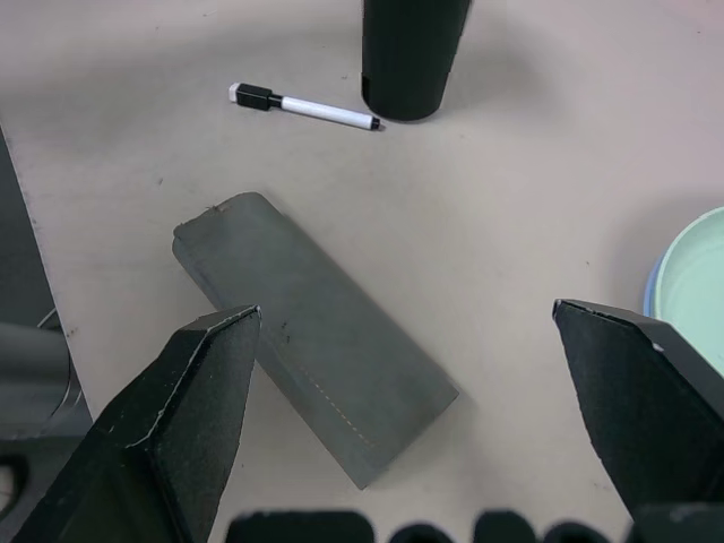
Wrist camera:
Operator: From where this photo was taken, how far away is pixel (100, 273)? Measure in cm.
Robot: Pixel (100, 273) sits about 22.9cm away.
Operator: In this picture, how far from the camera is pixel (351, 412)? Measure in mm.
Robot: Depth: 179mm.
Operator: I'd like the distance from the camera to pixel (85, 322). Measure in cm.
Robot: About 21.4cm.
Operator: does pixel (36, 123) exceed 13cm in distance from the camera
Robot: yes
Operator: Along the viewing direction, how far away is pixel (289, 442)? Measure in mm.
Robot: Estimated at 191mm.
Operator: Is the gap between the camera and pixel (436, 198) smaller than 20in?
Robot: yes
